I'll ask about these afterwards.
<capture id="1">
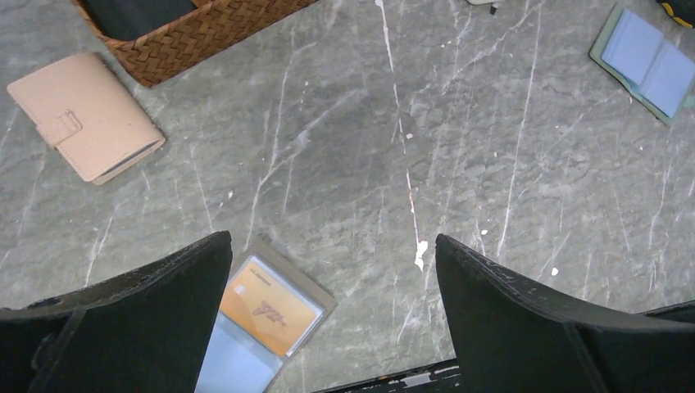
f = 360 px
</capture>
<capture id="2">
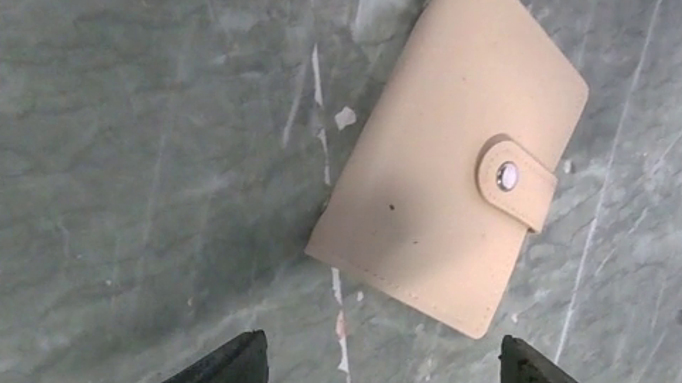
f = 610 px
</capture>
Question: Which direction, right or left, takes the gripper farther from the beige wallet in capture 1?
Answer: Right.

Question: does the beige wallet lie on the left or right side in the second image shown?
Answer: Right.

